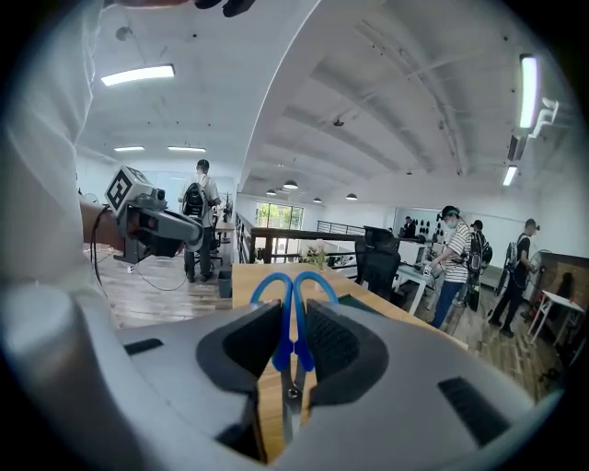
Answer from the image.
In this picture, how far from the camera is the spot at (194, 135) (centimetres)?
The spot at (194, 135) sits 363.8 cm from the camera.

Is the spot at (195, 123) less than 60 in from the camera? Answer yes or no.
No

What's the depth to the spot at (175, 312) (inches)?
The camera is separated from the spot at (175, 312) by 45.9 in.

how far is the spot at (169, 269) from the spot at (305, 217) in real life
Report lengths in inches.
The actual distance between the spot at (305, 217) and the spot at (169, 269) is close to 228.2 in.

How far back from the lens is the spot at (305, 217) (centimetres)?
The spot at (305, 217) appears at a camera distance of 686.0 cm.

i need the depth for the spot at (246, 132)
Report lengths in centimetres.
In this image, the depth of the spot at (246, 132) is roughly 374.9 cm.

